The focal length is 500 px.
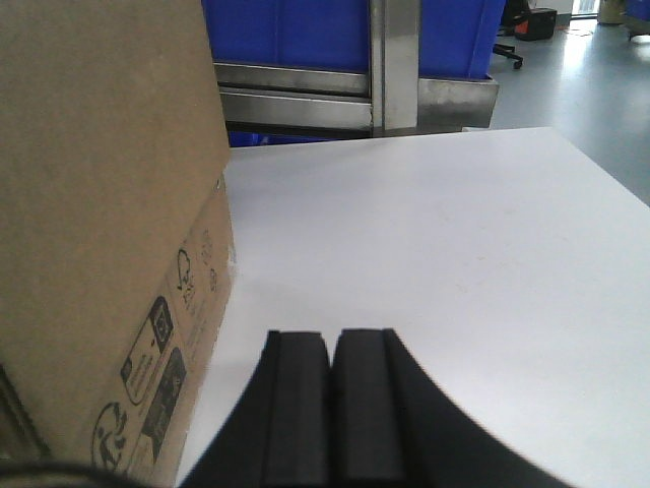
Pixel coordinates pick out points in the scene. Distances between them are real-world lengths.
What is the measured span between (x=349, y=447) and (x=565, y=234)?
1.491 ft

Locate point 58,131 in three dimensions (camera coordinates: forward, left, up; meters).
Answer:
(0.162, 0.085, 0.031)

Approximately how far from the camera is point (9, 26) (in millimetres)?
142

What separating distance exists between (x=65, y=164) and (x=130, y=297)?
0.222 feet

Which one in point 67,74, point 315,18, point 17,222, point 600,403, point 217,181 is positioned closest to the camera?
point 17,222

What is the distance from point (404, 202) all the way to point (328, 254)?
0.416ft

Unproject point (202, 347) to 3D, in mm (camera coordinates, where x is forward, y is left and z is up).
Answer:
(334, 80, -80)

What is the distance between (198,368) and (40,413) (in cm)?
18.2

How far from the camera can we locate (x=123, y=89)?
0.209 meters

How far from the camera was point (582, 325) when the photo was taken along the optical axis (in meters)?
0.364

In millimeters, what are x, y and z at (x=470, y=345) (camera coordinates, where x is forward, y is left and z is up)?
(355, -105, -84)

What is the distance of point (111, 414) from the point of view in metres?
0.194

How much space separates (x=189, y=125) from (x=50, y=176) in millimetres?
141

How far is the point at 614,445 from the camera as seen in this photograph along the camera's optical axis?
0.282 meters

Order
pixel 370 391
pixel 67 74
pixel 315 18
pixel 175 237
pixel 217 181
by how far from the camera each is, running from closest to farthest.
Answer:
pixel 370 391
pixel 67 74
pixel 175 237
pixel 217 181
pixel 315 18

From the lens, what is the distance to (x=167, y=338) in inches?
10.19

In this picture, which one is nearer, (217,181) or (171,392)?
(171,392)

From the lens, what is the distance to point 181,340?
283mm

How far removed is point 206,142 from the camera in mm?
323

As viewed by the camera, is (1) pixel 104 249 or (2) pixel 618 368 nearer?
(1) pixel 104 249

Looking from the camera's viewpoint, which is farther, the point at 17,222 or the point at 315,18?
the point at 315,18

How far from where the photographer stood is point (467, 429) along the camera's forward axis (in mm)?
73

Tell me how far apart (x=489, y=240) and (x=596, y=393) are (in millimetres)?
182
